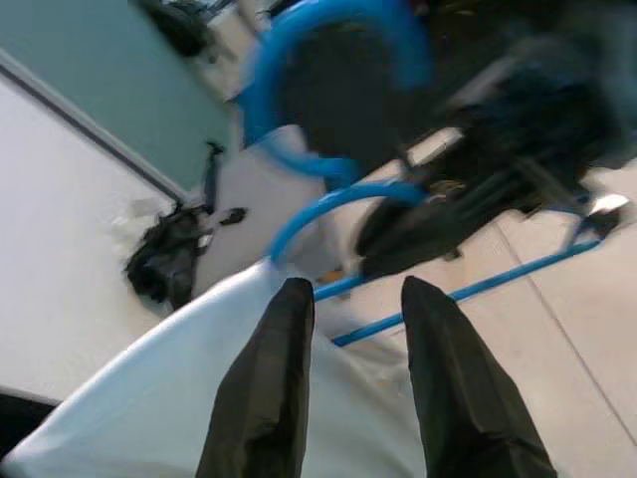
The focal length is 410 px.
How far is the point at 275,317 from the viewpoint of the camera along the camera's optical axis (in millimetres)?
81

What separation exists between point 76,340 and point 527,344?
1.000 metres

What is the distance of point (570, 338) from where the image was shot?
86.1 centimetres

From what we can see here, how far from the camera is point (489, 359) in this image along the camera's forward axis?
72 mm

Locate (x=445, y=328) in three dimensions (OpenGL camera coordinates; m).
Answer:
(0.024, -0.018, -0.079)

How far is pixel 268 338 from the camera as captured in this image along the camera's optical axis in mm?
74

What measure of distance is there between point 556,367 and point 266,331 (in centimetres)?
95.5

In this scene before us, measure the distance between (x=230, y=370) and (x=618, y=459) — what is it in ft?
3.104

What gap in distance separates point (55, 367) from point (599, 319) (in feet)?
3.765

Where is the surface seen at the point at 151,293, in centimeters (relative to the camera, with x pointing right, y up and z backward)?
(-45.7, -15.4, -106.8)

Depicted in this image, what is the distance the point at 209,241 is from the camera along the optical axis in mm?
1104

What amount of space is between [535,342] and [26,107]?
1.413 m

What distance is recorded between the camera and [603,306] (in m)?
0.863

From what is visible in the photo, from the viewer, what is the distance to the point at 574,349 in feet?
2.785

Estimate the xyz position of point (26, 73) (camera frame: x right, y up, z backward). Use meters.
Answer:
(-0.848, 0.462, -1.149)

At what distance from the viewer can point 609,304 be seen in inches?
33.81

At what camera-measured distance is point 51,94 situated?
1188 millimetres

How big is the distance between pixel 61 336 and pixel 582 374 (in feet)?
3.608
